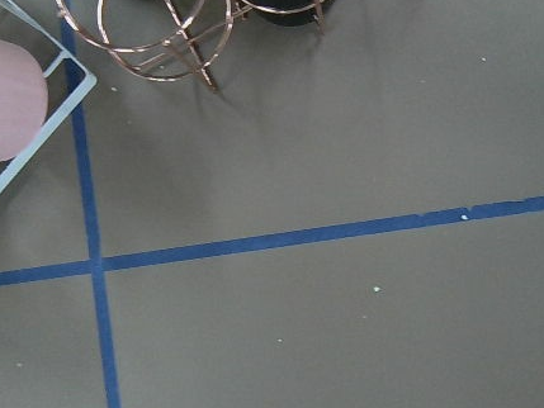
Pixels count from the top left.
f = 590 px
1. So is the spot at [91, 76] further from the camera than 680mm, would you say?
A: No
B: Yes
A
2. Checking: how far is the spot at [29, 247] from my camera right now?
A: 219mm
B: 109mm
C: 439mm
D: 54mm
C
3. Let me know the depth of the spot at [31, 34].
A: 447mm
B: 832mm
C: 1550mm
A
4. camera to the spot at [222, 402] distance pls
A: 242mm
B: 142mm
C: 415mm
C
5. Camera distance of the spot at [403, 383]?
A: 400mm
B: 656mm
A
6. does the camera sit more than 200mm from the spot at [46, 338]
A: Yes
B: No
A
7. How far from the spot at [222, 402] is the spot at [403, 383]?
A: 430mm
B: 126mm
C: 233mm
B
8. Give the 3D distance separating the spot at [46, 338] and the spot at [29, 247].
A: 68mm
B: 48mm
A
